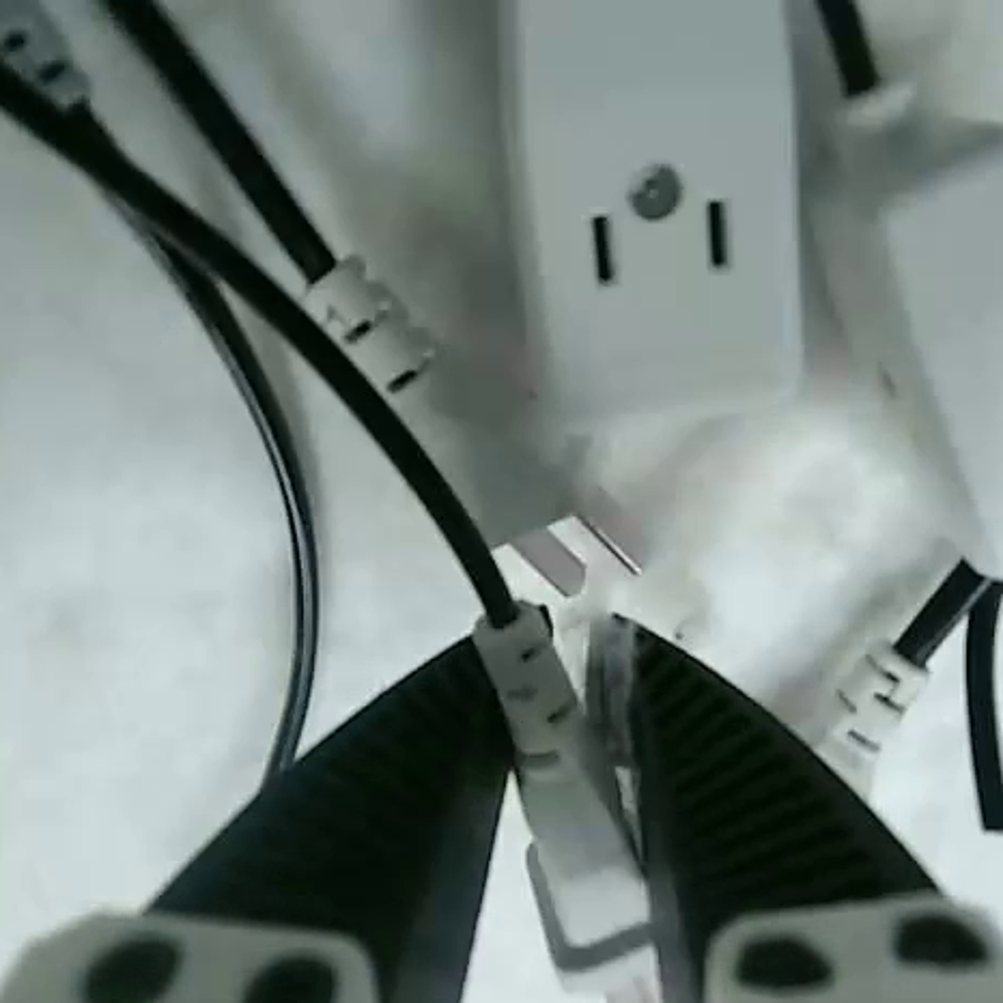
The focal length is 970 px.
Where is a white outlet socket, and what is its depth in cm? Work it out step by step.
Pixel: (661, 216)
Endpoints: (514, 214), (796, 204)
Apparent size = √((796 − 514)² + (214 − 204)²) = 282 px
Physical size ≈ 3.0 cm
Distance from the camera = focal length × physical size ÷ apparent size = 970 × 3.0 ÷ 282 = 10.3 cm
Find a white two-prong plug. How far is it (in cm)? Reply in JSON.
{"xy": [564, 808], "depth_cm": 11.8}
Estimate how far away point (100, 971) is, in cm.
7.1
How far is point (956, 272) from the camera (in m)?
0.10
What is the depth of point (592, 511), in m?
0.14
